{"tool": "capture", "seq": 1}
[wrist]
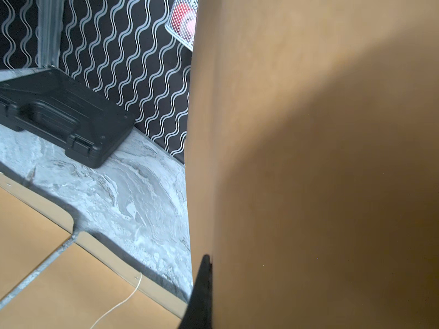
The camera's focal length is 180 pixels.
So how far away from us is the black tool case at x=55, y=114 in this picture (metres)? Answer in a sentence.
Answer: It's roughly 0.37 meters from the lens.
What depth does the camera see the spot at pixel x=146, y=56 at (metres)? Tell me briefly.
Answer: About 0.52 meters.
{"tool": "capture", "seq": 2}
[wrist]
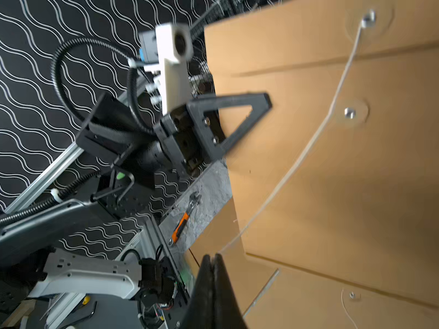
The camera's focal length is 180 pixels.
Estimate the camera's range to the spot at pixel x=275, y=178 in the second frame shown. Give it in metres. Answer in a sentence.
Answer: That's 0.21 meters.
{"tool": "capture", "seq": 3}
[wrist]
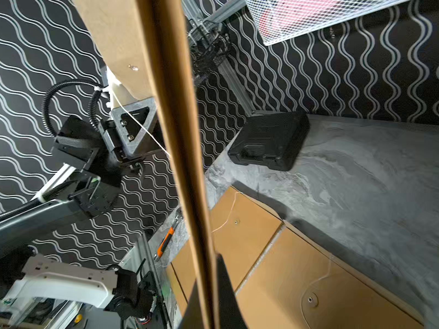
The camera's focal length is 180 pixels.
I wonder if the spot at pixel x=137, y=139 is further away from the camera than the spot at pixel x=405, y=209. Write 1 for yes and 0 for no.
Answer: 0
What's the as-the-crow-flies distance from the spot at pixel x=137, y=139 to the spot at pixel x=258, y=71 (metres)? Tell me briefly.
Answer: About 0.60 meters apart.
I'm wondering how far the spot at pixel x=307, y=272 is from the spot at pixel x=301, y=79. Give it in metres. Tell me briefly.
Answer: Roughly 0.52 meters in a straight line.
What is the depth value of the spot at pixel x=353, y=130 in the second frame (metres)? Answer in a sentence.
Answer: I'd say 0.16 meters.
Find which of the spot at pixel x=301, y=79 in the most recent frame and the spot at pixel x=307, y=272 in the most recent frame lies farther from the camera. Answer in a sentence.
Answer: The spot at pixel x=301, y=79 in the most recent frame is farther.
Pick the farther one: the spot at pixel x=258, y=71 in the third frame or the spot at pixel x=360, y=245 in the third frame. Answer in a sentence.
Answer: The spot at pixel x=258, y=71 in the third frame, it's more distant.
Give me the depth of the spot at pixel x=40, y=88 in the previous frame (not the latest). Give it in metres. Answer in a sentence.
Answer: I'd estimate 0.44 meters.
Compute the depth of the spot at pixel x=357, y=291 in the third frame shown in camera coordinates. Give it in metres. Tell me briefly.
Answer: Roughly 0.32 meters.
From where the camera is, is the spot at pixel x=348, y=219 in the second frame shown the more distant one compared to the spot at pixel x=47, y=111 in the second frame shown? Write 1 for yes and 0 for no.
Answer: 0
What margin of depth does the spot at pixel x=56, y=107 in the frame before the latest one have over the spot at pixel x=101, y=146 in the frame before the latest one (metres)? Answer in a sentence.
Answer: It's 0.24 meters farther away.
